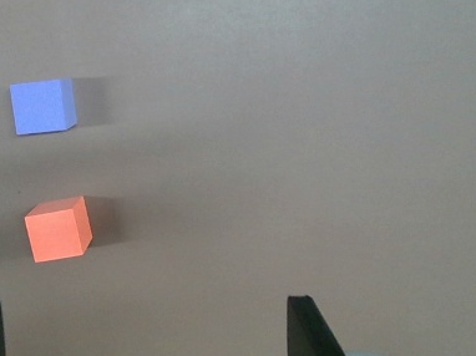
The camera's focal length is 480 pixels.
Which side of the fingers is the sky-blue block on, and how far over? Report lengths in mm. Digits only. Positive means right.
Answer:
-144
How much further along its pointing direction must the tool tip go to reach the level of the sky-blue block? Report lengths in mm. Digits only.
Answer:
415
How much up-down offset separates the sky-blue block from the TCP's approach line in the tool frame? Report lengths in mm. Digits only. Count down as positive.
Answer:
-43
